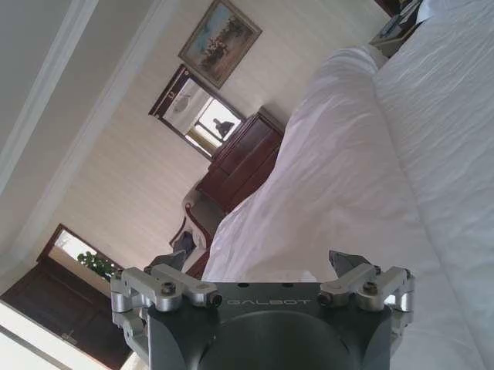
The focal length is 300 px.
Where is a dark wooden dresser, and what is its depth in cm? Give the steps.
Position in the image: (244, 161)
Endpoints: (211, 199), (278, 123)
Size in the image = sqrt((278 - 211)^2 + (199 - 123)^2) = 101 px
Physical size: about 116.4 cm
Depth = focal length * physical size / size in the image = 300 * 116.4 / 101 = 345.7 cm
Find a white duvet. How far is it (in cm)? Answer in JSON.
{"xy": [381, 176], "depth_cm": 63.7}
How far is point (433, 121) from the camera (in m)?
0.816
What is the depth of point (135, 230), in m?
4.451
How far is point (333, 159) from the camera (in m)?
0.794
